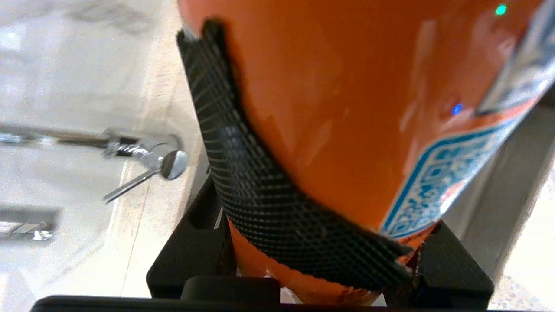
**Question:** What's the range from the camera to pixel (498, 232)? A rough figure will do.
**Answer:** 10 in

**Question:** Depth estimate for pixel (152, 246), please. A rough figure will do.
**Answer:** 20 in

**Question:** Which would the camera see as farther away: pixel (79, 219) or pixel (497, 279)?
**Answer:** pixel (79, 219)

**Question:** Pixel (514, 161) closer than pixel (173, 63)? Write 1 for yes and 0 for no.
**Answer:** 1

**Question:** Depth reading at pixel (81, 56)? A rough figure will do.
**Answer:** 14 in

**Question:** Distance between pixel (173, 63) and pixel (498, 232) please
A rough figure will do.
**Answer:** 19 in

